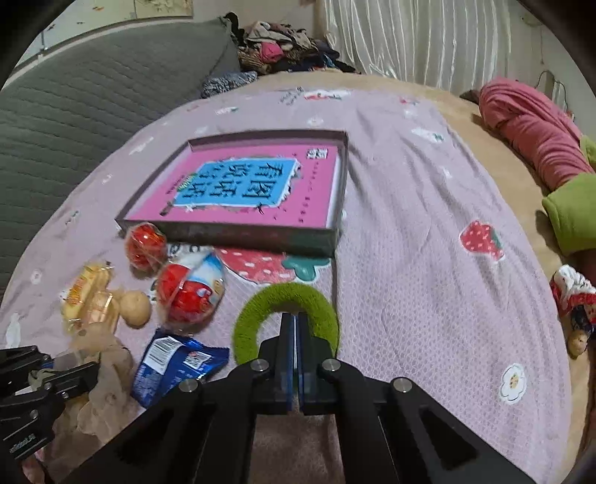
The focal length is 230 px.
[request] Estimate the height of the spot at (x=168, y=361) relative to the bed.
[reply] 0.9 inches.
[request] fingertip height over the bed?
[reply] 1.4 inches.
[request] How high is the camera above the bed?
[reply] 6.2 inches.
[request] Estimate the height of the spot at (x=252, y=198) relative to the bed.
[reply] 0.0 inches.
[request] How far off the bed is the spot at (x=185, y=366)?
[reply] 0.9 inches.
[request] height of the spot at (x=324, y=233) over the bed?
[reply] 0.7 inches.
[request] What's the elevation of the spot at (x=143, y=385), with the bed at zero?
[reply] 0.9 inches.
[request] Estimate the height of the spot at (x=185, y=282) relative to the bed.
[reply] 1.7 inches.
